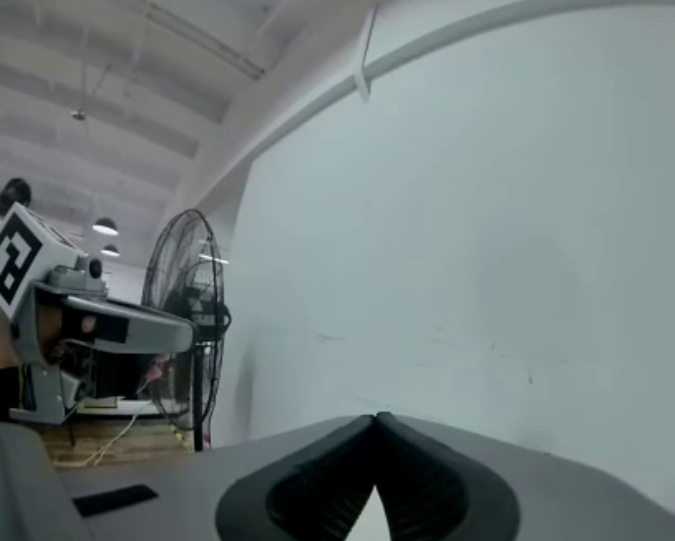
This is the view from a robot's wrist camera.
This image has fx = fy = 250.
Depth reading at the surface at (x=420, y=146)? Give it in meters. 0.72
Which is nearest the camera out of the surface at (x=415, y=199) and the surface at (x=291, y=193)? surface at (x=415, y=199)
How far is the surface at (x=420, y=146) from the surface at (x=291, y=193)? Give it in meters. 0.72
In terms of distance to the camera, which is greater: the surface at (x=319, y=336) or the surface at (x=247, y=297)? surface at (x=247, y=297)
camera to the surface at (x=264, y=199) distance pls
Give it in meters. 1.49
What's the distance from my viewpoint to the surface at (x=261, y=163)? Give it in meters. 1.74
